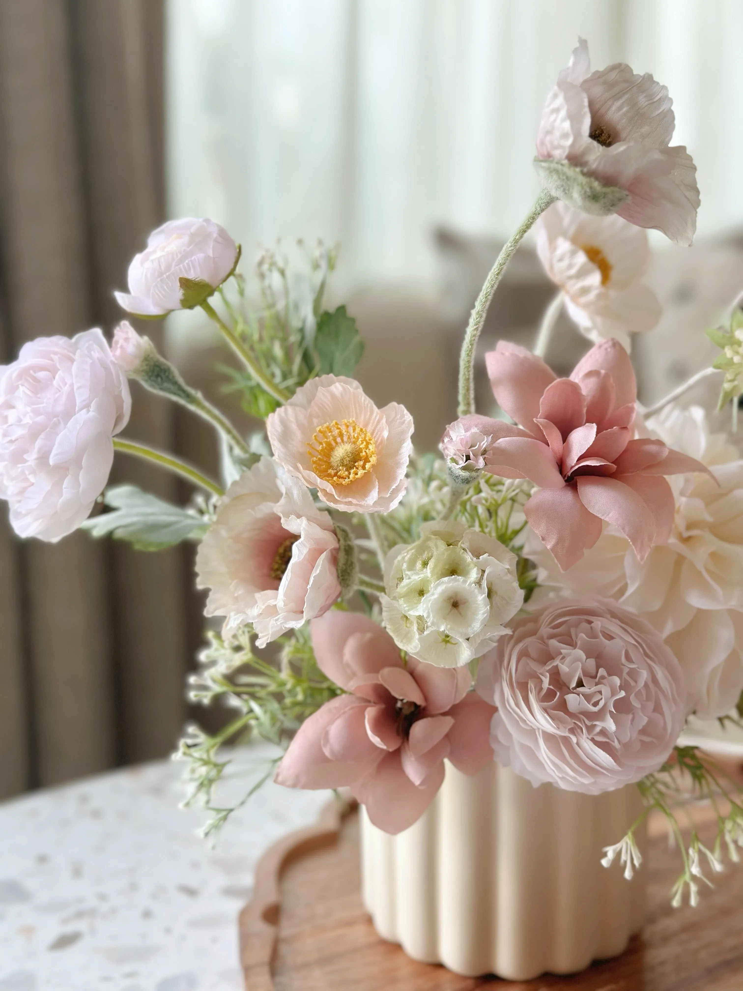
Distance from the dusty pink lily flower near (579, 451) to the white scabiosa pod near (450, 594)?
6.5 cm
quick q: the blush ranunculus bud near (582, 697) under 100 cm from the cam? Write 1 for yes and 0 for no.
1
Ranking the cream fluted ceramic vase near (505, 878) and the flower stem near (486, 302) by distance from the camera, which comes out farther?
the cream fluted ceramic vase
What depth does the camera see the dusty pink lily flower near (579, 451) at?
47.1 cm
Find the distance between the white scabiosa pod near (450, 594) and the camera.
45.6 cm
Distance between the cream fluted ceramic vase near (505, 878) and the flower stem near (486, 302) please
23.0 cm
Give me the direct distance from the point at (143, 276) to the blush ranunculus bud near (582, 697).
20.9 cm
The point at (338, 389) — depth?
48.4 cm
